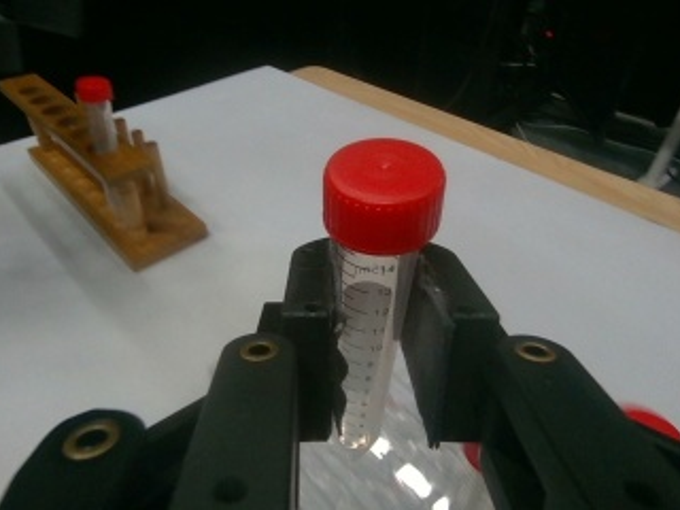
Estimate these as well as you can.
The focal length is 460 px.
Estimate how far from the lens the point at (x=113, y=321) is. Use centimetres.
31.6 cm
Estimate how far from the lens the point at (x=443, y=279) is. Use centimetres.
8.3 cm
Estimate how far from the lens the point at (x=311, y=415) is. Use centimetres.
7.8 cm
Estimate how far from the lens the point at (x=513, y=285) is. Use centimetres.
35.1 cm
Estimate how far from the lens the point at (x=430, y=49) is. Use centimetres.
156.4 cm
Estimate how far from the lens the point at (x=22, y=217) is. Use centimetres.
40.3 cm
